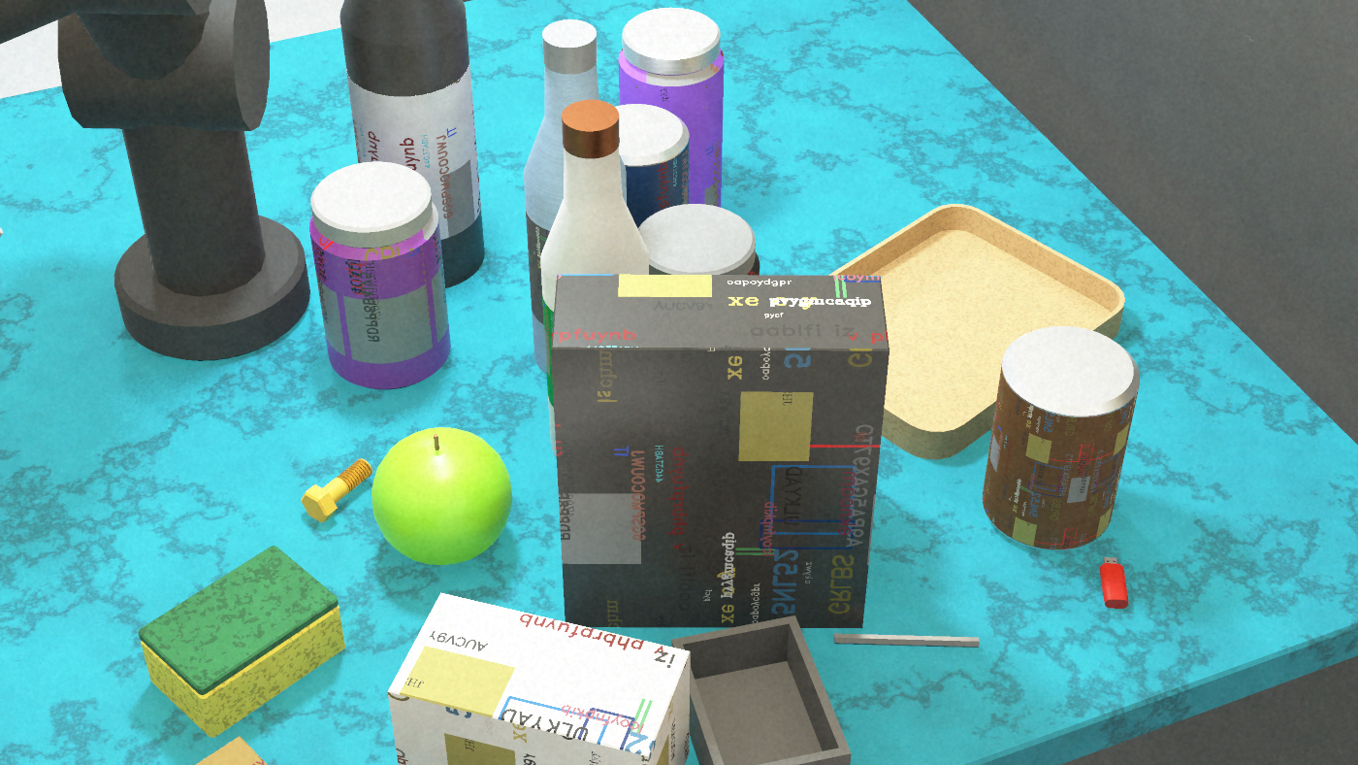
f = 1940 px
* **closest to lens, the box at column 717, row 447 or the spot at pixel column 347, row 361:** the box at column 717, row 447
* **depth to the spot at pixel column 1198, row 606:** 106 centimeters
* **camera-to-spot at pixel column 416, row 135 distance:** 119 centimeters
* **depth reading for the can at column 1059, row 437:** 103 centimeters
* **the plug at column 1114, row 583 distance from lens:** 106 centimeters
